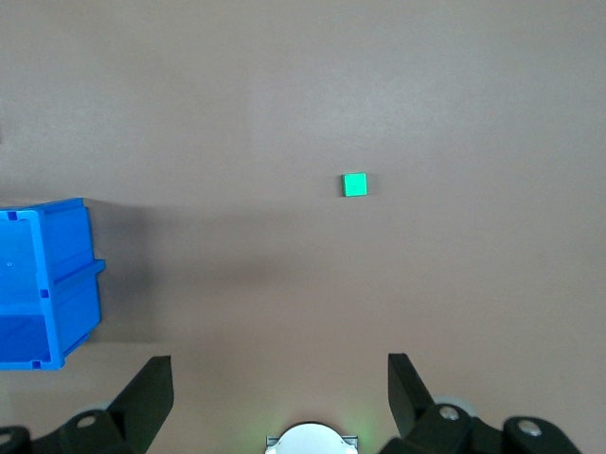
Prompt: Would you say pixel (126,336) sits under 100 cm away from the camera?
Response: Yes.

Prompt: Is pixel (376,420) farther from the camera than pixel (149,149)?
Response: Yes.

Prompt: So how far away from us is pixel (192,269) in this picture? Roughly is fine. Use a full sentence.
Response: The camera is separated from pixel (192,269) by 68 cm.

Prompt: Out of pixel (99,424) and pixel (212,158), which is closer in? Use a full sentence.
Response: Comparing pixel (99,424) with pixel (212,158), the nearer to the camera is pixel (99,424).

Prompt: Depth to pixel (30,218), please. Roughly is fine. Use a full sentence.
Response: The camera sees pixel (30,218) at a depth of 50 cm.

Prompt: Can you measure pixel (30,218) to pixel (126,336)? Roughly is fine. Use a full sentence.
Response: The distance from pixel (30,218) to pixel (126,336) is 31 cm.

